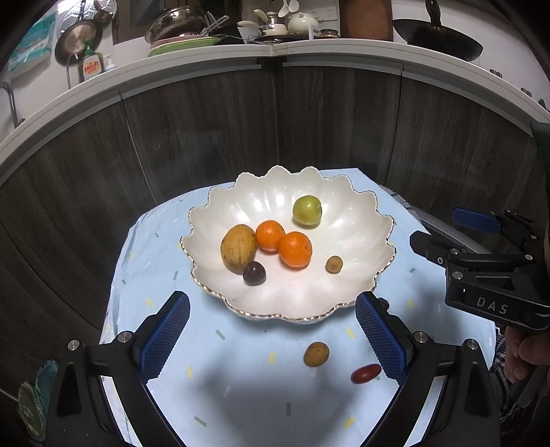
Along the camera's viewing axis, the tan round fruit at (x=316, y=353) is 18.6 centimetres out.
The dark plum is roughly 2.9 centimetres across.
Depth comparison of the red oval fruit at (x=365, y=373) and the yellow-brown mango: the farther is the yellow-brown mango.
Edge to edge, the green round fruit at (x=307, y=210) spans 4.7 centimetres.
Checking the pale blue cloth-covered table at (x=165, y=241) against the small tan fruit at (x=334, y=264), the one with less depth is the small tan fruit.
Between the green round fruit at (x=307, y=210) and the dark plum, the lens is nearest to the dark plum.
